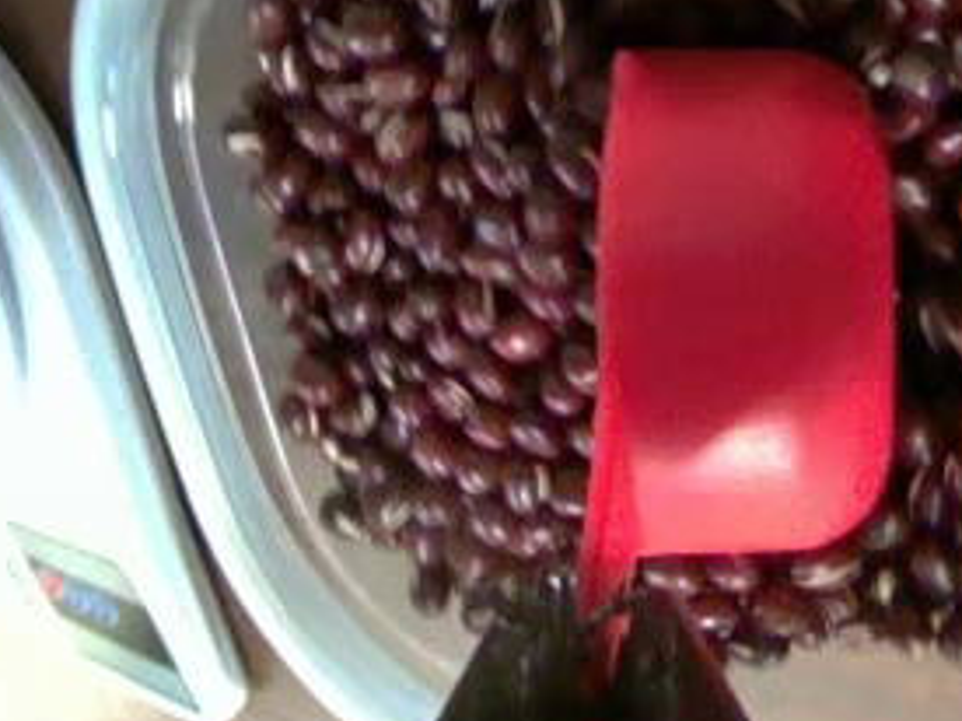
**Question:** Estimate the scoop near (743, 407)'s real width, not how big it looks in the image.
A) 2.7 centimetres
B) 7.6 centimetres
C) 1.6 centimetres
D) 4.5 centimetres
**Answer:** A

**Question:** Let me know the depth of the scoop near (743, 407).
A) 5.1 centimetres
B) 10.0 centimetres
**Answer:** B

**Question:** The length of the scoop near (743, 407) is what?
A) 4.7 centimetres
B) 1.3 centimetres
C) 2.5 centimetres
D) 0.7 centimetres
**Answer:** A

